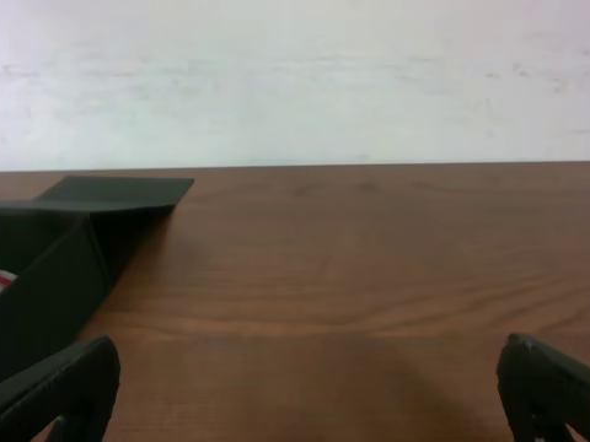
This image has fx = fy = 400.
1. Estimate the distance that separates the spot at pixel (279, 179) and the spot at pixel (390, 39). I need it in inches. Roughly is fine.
10 in.
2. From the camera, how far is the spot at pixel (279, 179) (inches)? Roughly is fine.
23 in.
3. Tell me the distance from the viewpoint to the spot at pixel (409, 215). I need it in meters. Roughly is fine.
0.48 m.
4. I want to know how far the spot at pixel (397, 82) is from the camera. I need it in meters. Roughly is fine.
0.57 m.
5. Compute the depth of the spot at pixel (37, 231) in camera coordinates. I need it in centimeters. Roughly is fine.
36 cm.
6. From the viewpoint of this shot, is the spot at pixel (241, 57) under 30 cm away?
No.
